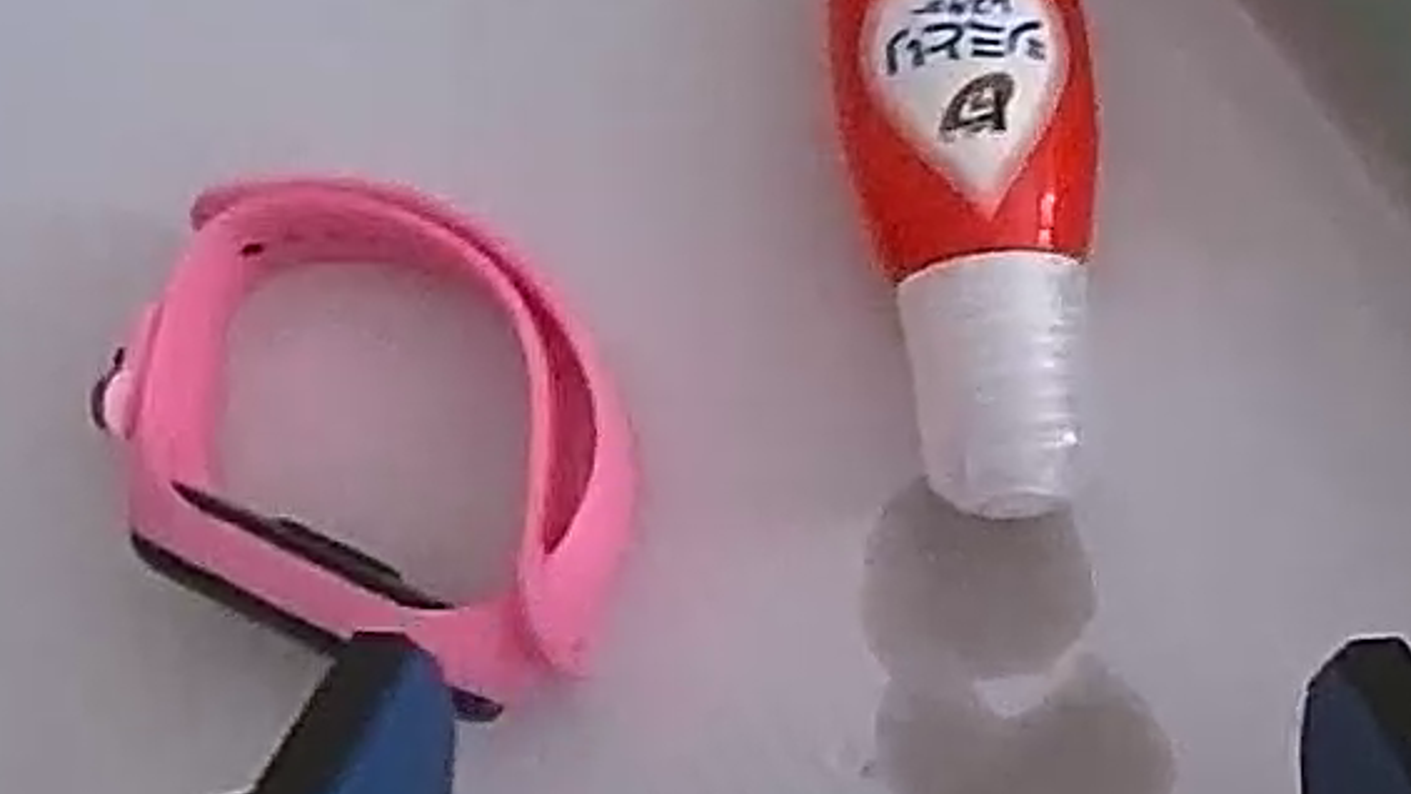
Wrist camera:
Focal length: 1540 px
the white cap width (real) (millimetres): 16
the white cap real-world length (millimetres): 26
range to the white cap (millimetres): 149
the pink wristband @ (161, 400) distance from lens (millimetres): 156
